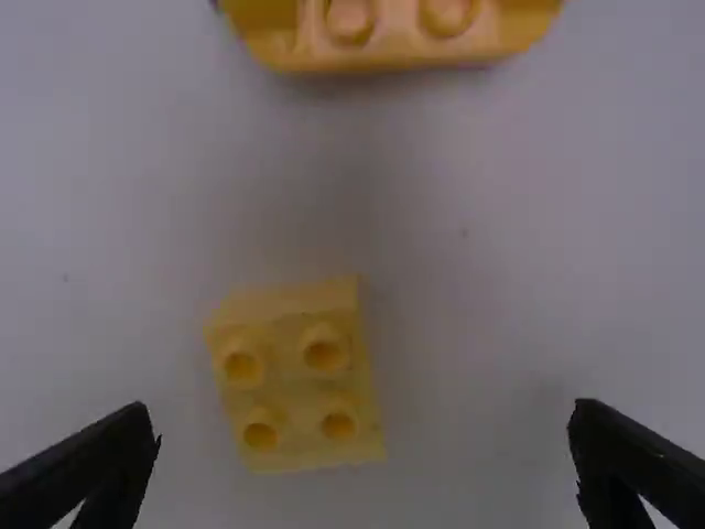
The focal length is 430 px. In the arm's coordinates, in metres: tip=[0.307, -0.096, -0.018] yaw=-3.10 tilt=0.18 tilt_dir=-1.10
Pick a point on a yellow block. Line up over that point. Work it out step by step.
Yellow block: at (300, 380)
Going straight down, the gripper lands at: (364, 424)
Gap right in the picture ~ -0.012 m
Gap up in the picture ~ 0.013 m
Picture right, in the arm's axes = (cos(yaw), sin(yaw)) = (cos(-3.10), sin(-3.10)) = (-0.999, -0.042)
Picture up, in the arm's axes = (-sin(yaw), cos(yaw)) = (0.042, -0.999)
Move = gap right * picture right + gap up * picture up = -0.012 * (-0.999, -0.042) + 0.013 * (0.042, -0.999) = (0.013, -0.012) m
Target = tip + move = (0.307, -0.096) + (0.013, -0.012) = (0.320, -0.108) m
Length of the move = sqrt(0.013**2 + (-0.012)**2) = 0.018 m
Lined up already (within 0.02 m)? 0.018 < 0.02, so yes
